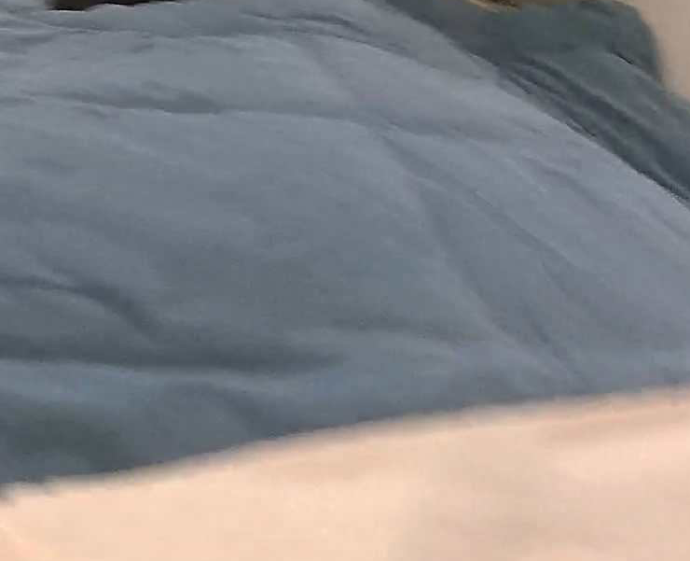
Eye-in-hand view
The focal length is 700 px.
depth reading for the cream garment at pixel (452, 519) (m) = 0.222
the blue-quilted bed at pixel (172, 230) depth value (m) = 0.361
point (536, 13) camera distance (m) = 1.520
